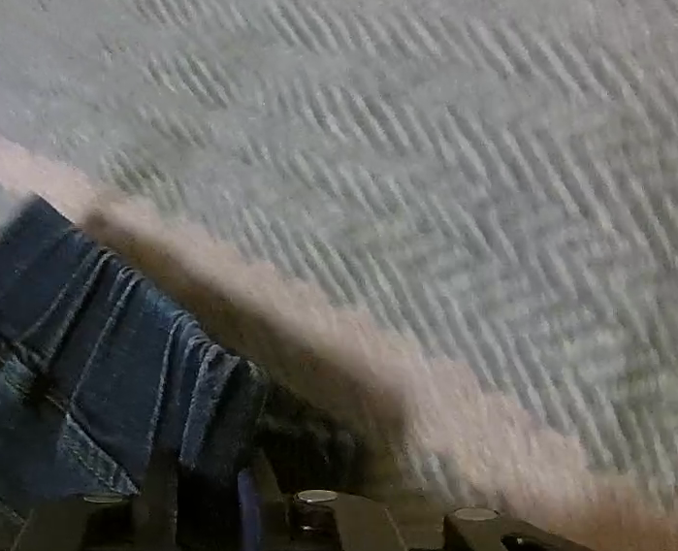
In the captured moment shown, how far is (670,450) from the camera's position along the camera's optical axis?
0.15 metres

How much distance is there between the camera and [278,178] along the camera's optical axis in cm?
22.6

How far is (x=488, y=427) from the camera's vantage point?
6.64 inches

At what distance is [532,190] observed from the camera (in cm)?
17.9

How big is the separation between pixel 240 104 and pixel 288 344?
0.296 ft

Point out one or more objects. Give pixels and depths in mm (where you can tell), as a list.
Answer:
- elastic waistband (128, 338)
- grey herringbone blanket (497, 26): 200 mm

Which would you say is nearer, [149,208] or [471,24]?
[471,24]

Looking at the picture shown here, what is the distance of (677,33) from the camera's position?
168 mm

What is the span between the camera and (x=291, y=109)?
232mm

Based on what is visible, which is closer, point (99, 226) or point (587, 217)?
point (587, 217)

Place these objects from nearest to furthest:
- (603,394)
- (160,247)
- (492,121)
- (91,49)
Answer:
(603,394) → (492,121) → (160,247) → (91,49)

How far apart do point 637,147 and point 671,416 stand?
0.210ft

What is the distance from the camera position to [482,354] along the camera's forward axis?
0.17m

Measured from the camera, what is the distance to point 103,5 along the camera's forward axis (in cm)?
30.8

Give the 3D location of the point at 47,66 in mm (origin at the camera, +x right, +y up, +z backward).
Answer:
(-135, 101, -314)

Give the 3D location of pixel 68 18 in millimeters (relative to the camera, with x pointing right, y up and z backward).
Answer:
(-128, 127, -320)

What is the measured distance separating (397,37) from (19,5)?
0.799 feet

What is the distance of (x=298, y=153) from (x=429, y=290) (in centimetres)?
6.6
